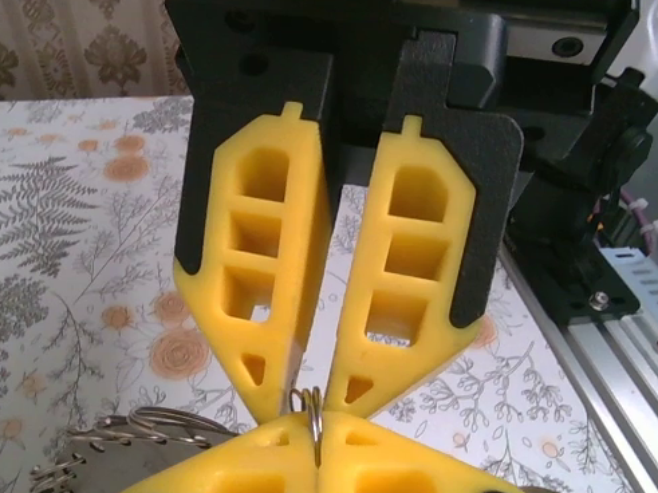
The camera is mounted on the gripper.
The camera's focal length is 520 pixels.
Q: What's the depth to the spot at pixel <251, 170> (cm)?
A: 10.7 cm
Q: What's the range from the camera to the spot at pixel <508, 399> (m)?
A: 0.339 m
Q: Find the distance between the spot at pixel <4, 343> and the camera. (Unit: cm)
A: 33.4 cm
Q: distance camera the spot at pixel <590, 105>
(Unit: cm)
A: 12.3 cm
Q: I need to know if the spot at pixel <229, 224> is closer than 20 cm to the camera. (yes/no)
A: Yes
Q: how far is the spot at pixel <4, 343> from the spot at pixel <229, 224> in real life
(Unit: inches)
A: 12.2 in
